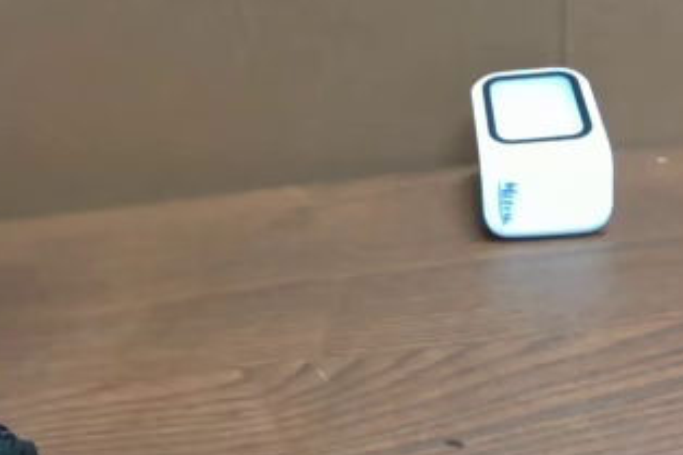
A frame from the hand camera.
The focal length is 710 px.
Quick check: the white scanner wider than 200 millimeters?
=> no
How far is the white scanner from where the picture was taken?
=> Looks like 497 millimeters.
